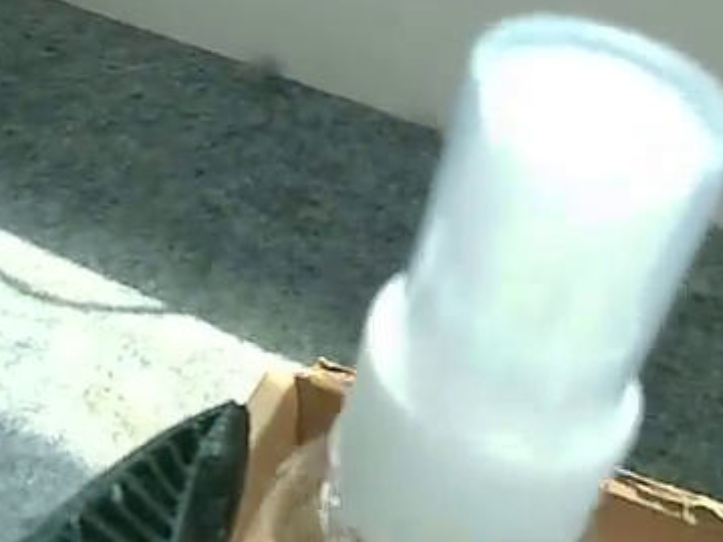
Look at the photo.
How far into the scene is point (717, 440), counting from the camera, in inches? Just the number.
8.9

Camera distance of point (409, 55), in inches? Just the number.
11.9

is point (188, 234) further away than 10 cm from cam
Yep.

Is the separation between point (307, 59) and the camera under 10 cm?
Nope.

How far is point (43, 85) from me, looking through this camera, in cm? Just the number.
30.6

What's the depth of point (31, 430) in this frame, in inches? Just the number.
8.1

